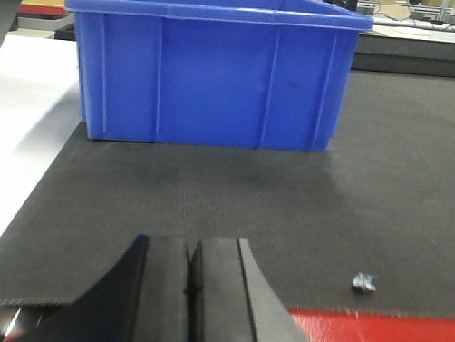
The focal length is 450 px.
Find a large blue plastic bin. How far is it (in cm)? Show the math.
Position in the image: (185, 63)
Opposite edges: (78, 58), (348, 73)
Apparent size = sqrt((348 - 78)^2 + (73 - 58)^2) = 270 px
Real size: about 32.8 cm
Distance = focal length * real size / apparent size = 450 * 32.8 / 270 = 54.7 cm
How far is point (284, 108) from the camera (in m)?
0.566
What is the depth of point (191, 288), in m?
0.096
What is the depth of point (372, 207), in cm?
46.4
